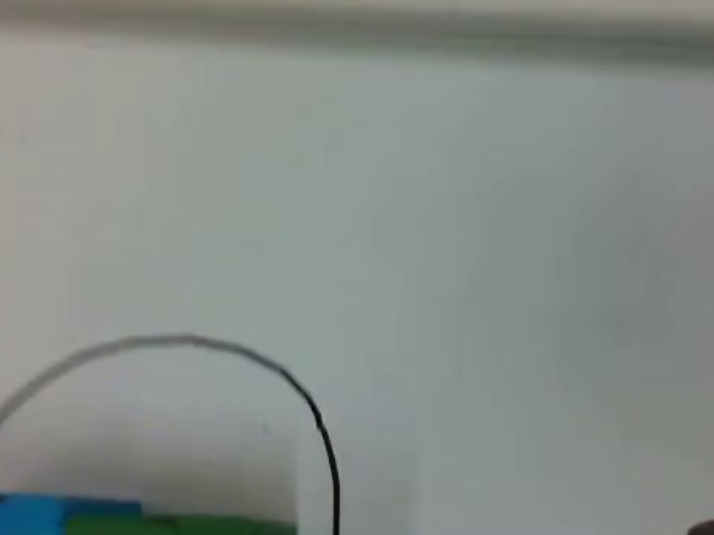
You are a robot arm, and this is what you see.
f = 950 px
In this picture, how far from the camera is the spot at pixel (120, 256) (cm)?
Estimated at 31.7cm.
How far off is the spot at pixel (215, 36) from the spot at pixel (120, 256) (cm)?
Roughly 8.2cm in a straight line.
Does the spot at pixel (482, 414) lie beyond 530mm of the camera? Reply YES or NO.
NO
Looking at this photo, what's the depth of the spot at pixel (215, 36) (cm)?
33.1cm or so.
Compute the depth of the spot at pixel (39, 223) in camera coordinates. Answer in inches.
12.8in, roughly.
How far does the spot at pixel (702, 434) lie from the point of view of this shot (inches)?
Close to 10.5in.
